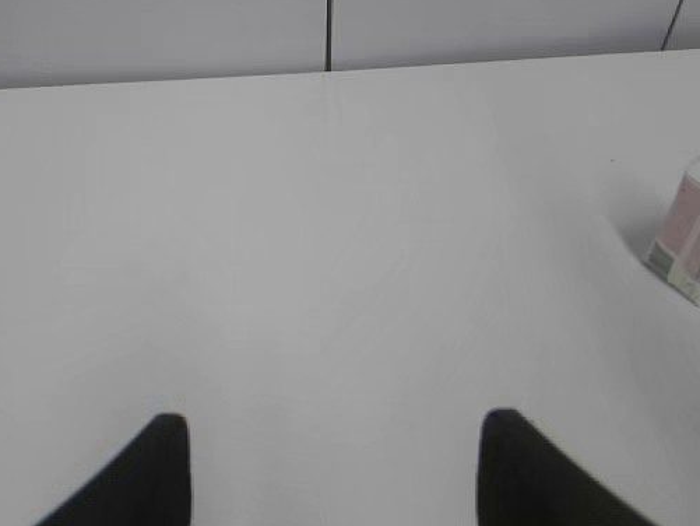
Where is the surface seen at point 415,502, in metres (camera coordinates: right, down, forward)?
(0.027, 0.100, 0.290)

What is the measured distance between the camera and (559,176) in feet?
1.482

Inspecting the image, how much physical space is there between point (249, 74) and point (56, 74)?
0.154 meters

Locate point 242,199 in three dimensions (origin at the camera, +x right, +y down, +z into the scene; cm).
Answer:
(-6.9, -4.1, 44.0)

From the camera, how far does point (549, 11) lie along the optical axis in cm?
57.1

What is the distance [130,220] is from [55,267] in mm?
55

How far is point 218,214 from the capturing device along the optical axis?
0.428 m

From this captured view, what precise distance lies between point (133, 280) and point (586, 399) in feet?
0.808

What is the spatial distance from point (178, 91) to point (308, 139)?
0.421ft

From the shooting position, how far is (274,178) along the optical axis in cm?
45.5

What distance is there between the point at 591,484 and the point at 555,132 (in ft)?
1.404

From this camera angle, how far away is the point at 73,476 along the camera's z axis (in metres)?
0.298

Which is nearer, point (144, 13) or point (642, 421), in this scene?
point (642, 421)

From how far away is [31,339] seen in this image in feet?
1.165

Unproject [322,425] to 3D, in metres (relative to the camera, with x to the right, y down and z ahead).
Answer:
(-0.013, 0.075, 0.316)

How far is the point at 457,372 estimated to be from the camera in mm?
338

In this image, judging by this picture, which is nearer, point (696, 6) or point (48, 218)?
point (48, 218)

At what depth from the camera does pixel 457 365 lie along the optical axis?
1.120ft

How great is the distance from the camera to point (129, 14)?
20.54 inches

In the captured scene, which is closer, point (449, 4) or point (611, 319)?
point (611, 319)

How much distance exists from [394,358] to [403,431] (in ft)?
0.137
